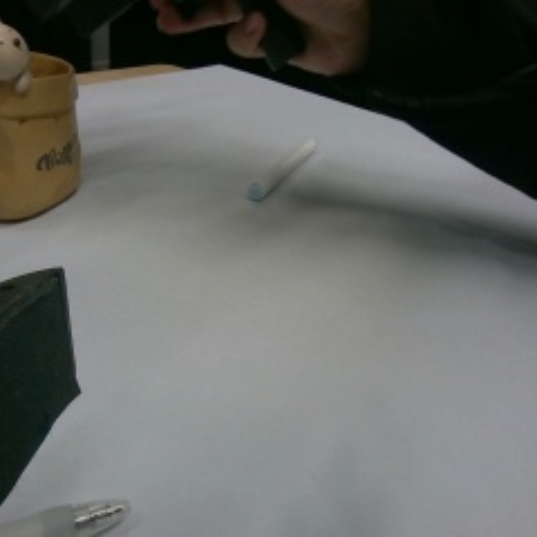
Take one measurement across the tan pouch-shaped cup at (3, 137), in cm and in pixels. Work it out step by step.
Physical size ~ 7.4 cm
Edges: (3, 83), (3, 220)
Apparent size = 220 - 83 = 137 px
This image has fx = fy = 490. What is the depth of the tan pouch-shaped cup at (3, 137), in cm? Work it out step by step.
Distance = focal length * physical size / apparent size = 490 * 7.4 / 137 = 26.5 cm
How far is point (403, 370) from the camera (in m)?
0.230
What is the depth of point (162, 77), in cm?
61.0
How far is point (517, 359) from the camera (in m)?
0.251
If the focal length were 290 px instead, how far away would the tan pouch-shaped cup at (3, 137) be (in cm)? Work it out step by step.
Distance = focal length * physical size / apparent size = 290 * 7.4 / 137 = 15.7 cm
